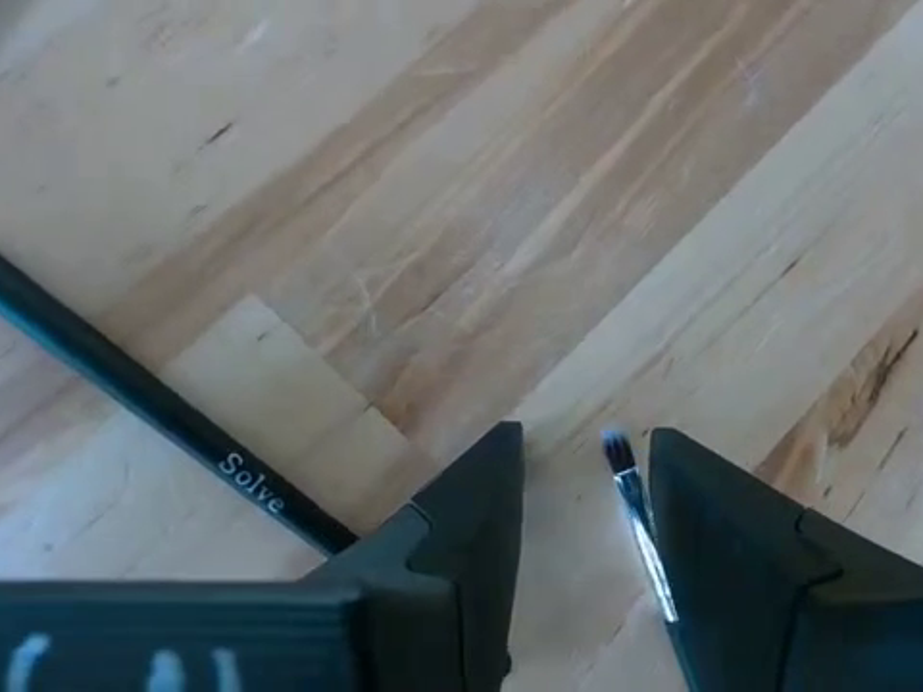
left or right for the dark-handled brush seen at (112, 375)
Tell me briefly.
I'd say left.
What distance is the thin silver-ferruled makeup brush seen at (635, 518) from the robot's fingertips, in cm? Tell me briefly.
Roughly 1 cm.
